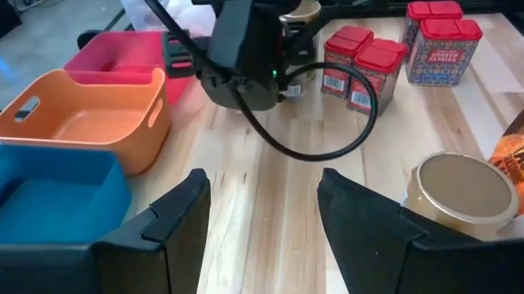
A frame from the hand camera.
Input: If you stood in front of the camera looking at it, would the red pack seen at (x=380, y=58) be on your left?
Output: yes
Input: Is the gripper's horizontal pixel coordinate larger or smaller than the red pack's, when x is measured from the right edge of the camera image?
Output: larger
